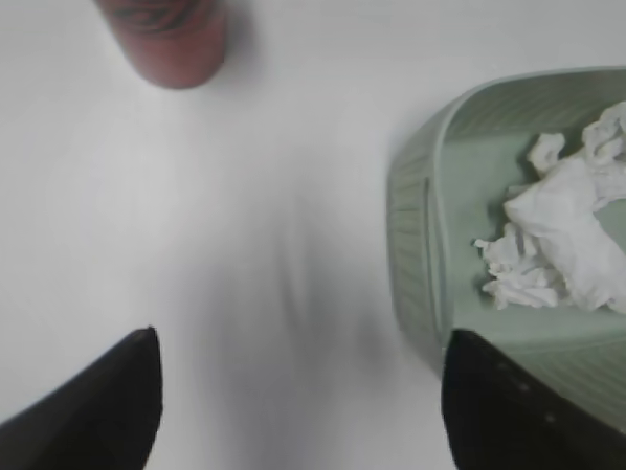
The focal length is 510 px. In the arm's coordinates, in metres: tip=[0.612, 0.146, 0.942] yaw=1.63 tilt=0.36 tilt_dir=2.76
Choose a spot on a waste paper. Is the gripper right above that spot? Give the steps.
Waste paper: pixel (564, 241)
Where the gripper would land: (250, 279)
Offset right in the image ≈ 0.174 m
Offset up in the image ≈ 0.022 m
Image right, in the arm's axes = (cos(yaw), sin(yaw)) = (cos(1.63), sin(1.63)) = (-0.059, 0.998)
Image up, in the arm's axes = (-sin(yaw), cos(yaw)) = (-0.998, -0.059)
Move = offset right × image right + offset up × image up = 0.174 × (-0.059, 0.998) + 0.022 × (-0.998, -0.059) = (-0.032, 0.172) m
Target = tip + move = (0.612, 0.146) + (-0.032, 0.172) = (0.580, 0.318) m
Distance to move = √((-0.032)² + 0.172²) = 0.175 m
Lined up (within 0.02 m)? 0.175 ≥ 0.02, so no
